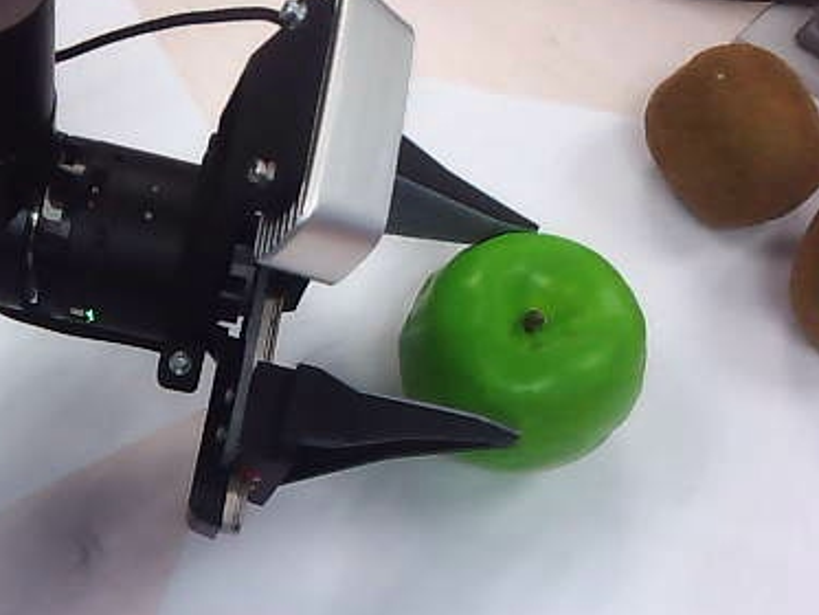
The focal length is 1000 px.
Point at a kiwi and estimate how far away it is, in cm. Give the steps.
Position in the image: (736, 135)
Edge pixels: (687, 62), (787, 212)
Apparent size = √((787 − 687)² + (212 − 62)²) = 180 px
True size ≈ 6.9 cm
Depth = focal length × true size / apparent size = 1000 × 6.9 / 180 = 38.3 cm
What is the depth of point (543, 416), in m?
0.31
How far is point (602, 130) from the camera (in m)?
0.43
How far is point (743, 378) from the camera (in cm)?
37.9
